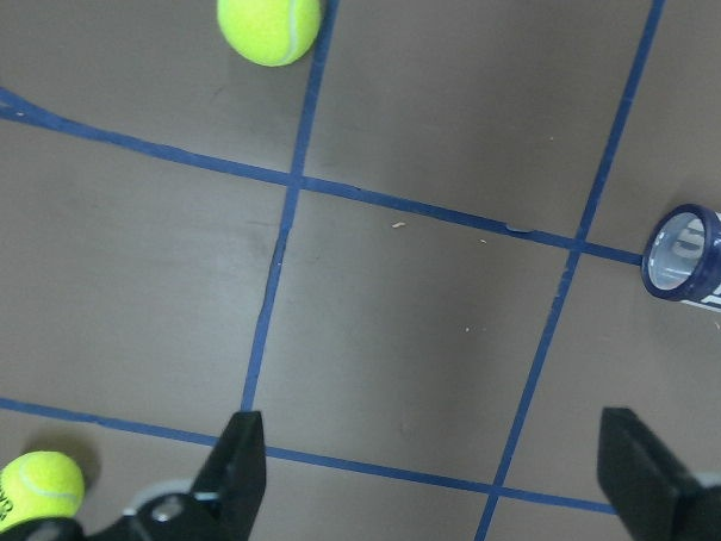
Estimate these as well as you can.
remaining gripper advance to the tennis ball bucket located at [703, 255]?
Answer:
Still 25.3 cm.
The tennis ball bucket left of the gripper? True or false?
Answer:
false
